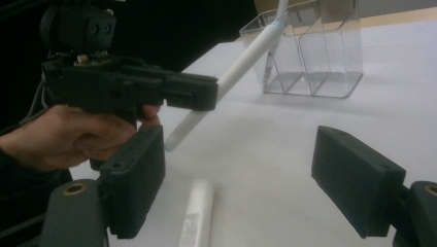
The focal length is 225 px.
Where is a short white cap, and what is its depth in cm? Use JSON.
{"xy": [202, 186], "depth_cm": 21.8}
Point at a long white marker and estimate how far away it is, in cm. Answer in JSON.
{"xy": [242, 62], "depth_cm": 17.5}
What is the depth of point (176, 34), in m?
1.385
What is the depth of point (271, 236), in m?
0.179
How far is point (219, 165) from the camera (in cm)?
26.7
